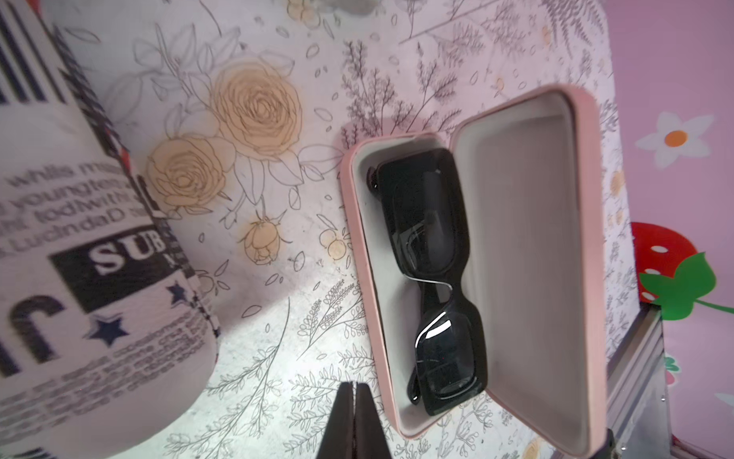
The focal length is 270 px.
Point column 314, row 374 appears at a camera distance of 14.0 cm.
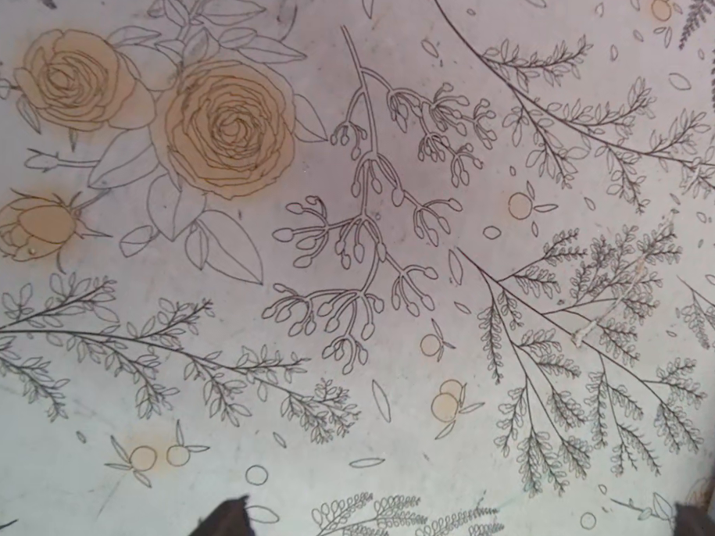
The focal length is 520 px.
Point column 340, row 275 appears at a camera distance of 17.5 cm.
